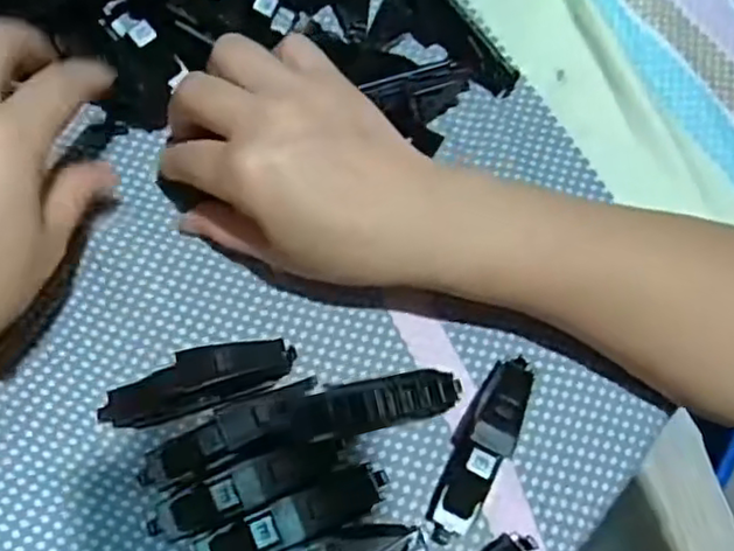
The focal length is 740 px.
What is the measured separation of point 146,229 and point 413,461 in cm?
15.7

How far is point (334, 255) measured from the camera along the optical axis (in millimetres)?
282

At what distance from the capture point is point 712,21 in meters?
0.401

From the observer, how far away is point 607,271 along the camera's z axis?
0.978 ft

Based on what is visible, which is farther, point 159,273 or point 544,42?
point 544,42

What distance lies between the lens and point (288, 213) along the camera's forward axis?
27.6 cm

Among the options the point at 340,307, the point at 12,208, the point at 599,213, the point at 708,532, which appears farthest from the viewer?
the point at 708,532

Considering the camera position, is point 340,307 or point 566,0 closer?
point 340,307

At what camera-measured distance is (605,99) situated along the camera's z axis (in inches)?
14.84

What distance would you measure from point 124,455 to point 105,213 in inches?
4.33

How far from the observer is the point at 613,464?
0.314m

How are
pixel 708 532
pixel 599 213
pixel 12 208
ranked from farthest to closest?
1. pixel 708 532
2. pixel 599 213
3. pixel 12 208

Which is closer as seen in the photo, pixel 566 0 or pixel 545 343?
pixel 545 343

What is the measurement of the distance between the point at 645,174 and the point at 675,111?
4.2 cm

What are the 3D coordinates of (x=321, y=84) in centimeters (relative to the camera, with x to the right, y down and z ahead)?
(-1.8, -7.5, 29.3)

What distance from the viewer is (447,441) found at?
312 mm

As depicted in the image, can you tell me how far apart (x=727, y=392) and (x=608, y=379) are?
4.8cm

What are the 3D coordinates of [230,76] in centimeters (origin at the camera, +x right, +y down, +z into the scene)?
(-5.3, -7.7, 28.7)

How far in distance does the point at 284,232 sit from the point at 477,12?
0.193 meters

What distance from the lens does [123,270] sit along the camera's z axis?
1.083ft

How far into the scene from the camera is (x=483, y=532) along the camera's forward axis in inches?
11.82

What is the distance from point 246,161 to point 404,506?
150mm

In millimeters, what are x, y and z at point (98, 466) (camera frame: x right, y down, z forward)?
(-109, 78, 303)
